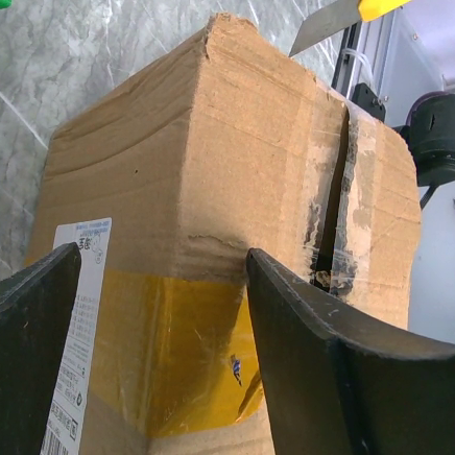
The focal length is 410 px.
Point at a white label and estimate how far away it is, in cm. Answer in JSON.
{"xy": [61, 439], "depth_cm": 17.4}
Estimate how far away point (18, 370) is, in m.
0.10
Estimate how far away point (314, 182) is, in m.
0.17
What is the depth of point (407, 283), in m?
0.22
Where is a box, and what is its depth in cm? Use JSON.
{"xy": [218, 154], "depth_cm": 14.3}
